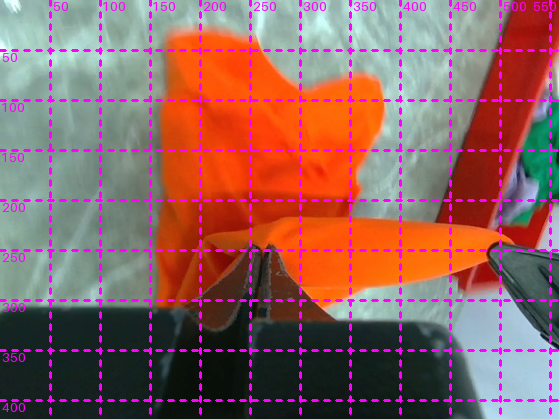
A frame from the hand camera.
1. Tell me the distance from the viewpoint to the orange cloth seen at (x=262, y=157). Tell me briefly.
It's 0.279 m away.
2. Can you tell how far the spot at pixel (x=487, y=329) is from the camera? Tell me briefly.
0.696 m, roughly.
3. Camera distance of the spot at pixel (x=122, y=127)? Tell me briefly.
Close to 0.220 m.
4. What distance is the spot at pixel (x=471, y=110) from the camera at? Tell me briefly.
Around 0.489 m.
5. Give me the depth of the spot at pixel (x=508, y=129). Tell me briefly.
Approximately 0.444 m.
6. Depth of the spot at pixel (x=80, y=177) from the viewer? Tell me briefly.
0.214 m or so.
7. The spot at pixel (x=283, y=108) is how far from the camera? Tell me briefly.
The depth is 0.278 m.
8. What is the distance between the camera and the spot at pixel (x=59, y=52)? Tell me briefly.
Somewhere near 0.189 m.
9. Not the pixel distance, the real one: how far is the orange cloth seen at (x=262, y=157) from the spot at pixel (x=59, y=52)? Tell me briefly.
~0.149 m
